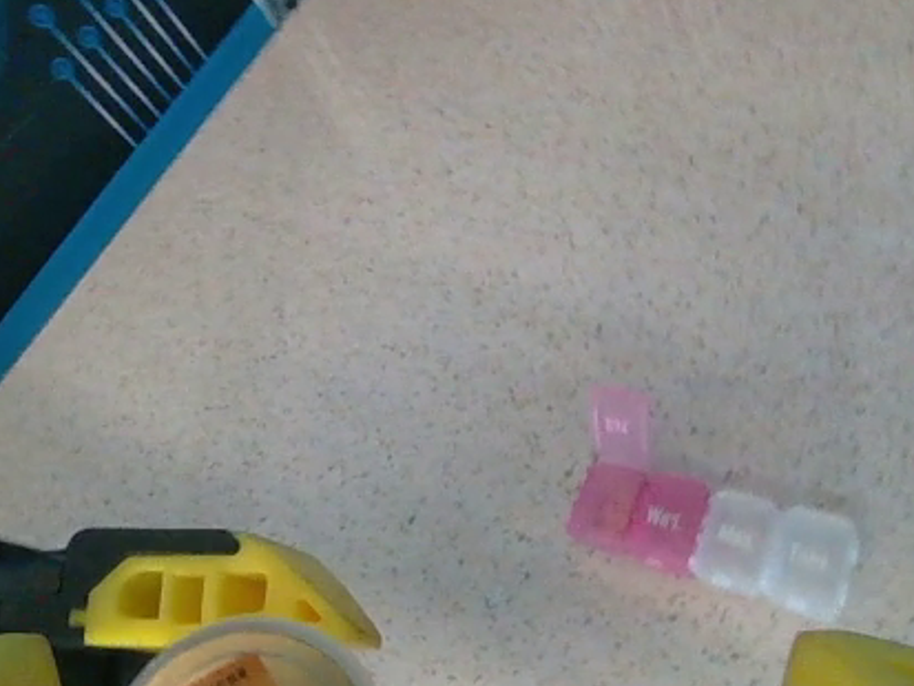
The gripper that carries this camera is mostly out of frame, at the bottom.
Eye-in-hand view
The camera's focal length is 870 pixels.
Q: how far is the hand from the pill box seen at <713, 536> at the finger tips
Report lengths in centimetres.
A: 30 cm
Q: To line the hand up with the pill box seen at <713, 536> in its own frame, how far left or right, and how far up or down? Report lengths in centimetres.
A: 13 cm to the right and 15 cm down
